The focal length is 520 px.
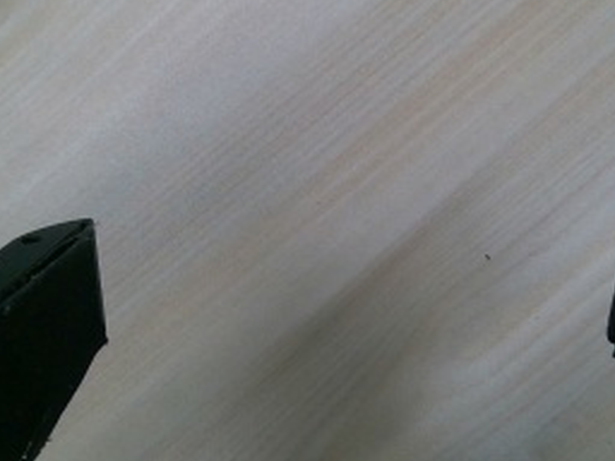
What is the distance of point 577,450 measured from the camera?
140mm

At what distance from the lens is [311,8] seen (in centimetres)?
14.8

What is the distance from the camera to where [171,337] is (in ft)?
0.473

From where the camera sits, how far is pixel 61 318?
0.080 meters

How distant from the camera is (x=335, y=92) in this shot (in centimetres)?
14.6

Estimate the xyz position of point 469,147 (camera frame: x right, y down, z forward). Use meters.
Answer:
(0.045, -0.023, 0.145)

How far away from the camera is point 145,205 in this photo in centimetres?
14.6

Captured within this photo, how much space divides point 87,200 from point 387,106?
8.9cm

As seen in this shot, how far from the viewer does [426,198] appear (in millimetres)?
144

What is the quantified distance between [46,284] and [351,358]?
0.289 feet

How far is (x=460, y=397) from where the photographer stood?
0.142 m

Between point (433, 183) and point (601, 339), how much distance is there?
6.2cm

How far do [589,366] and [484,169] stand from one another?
60mm

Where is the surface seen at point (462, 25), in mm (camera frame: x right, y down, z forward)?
(44, -59, 146)

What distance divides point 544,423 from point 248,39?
13.4 centimetres

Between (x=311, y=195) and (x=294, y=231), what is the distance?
0.011 meters

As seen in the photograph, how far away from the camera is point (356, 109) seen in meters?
0.146

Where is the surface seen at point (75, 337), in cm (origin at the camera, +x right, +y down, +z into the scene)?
(-3.7, 1.7, 8.4)
